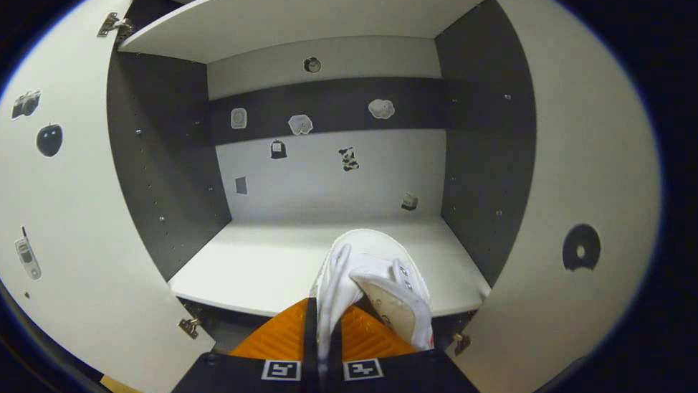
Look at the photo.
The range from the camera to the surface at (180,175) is 0.330 metres.
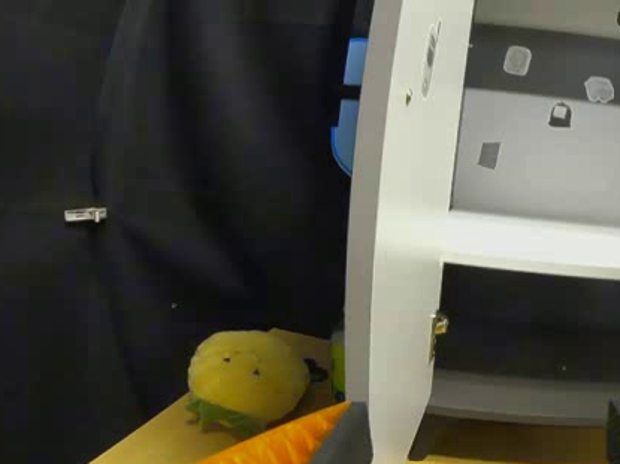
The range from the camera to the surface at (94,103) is 0.902 metres.
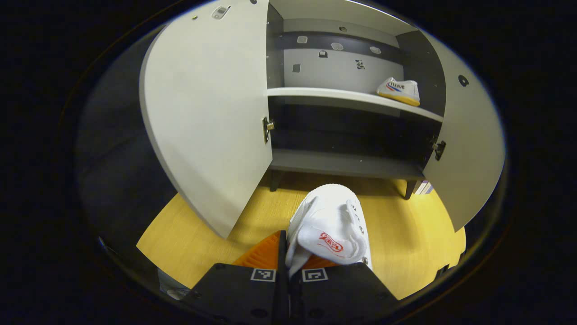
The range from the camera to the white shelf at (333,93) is 0.253 metres.
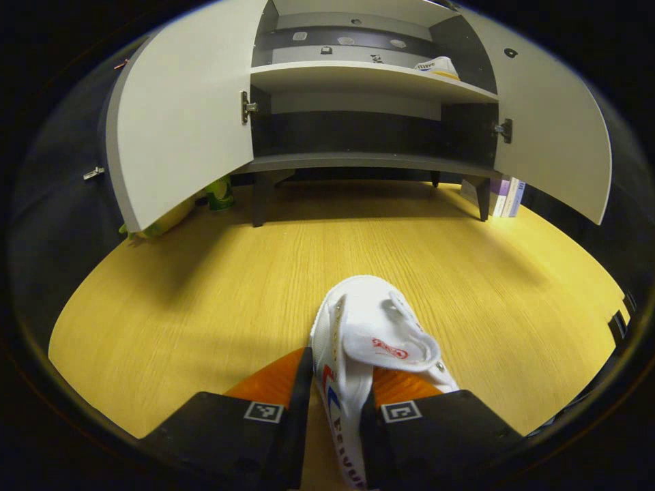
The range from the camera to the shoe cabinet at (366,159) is 0.297 metres.
